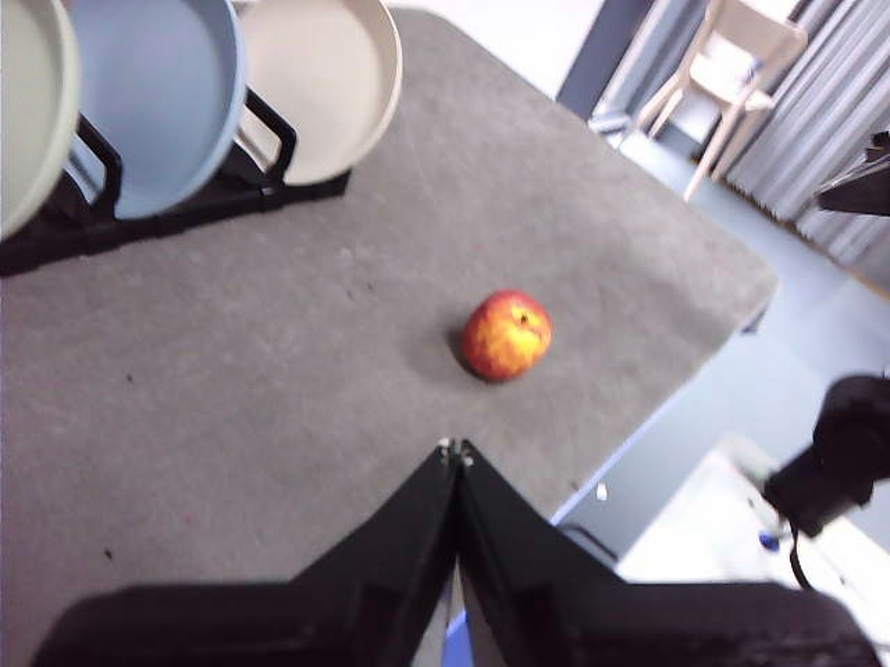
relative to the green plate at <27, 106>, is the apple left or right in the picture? right
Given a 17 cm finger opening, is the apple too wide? no
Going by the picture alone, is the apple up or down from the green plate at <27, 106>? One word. down
